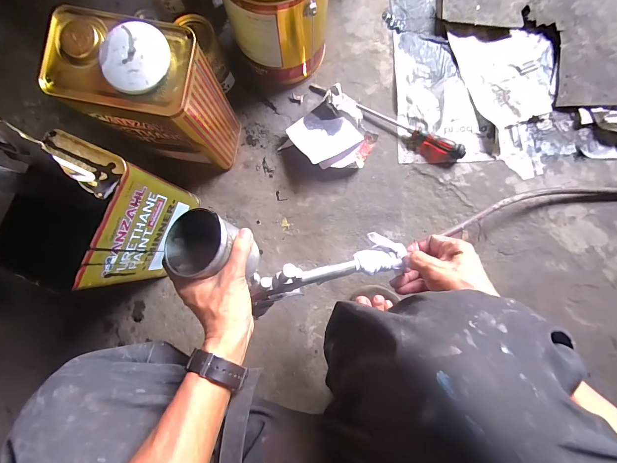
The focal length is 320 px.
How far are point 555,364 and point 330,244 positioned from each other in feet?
1.44

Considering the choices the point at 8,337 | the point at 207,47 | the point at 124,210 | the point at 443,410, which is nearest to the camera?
the point at 443,410

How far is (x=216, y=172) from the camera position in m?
0.62

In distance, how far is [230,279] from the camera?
34.4 cm

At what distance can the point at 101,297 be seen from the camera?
2.030 feet

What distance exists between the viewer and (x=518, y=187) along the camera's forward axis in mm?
615

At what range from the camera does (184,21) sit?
483mm

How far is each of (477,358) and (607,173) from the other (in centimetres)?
67.4

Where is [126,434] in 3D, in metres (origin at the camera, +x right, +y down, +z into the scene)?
(-0.172, 0.192, 0.292)

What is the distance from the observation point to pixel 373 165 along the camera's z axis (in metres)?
0.61

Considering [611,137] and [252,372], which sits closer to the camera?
[252,372]

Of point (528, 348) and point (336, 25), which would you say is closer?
point (528, 348)

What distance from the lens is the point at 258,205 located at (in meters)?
0.61

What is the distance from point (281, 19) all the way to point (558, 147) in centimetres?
55.7

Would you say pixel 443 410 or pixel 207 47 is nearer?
pixel 443 410

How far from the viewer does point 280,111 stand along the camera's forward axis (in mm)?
618

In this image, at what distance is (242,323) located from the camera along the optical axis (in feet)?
1.12

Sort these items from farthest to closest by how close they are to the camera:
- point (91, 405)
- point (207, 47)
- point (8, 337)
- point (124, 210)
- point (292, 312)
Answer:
1. point (8, 337)
2. point (292, 312)
3. point (207, 47)
4. point (124, 210)
5. point (91, 405)

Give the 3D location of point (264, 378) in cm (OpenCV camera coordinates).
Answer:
(-8.5, 28.1, 59.9)

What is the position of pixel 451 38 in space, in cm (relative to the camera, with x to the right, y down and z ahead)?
(27.2, -36.6, 62.3)

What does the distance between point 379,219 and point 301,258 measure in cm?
16.7

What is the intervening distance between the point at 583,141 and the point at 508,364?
2.133 ft

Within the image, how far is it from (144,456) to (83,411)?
75 mm
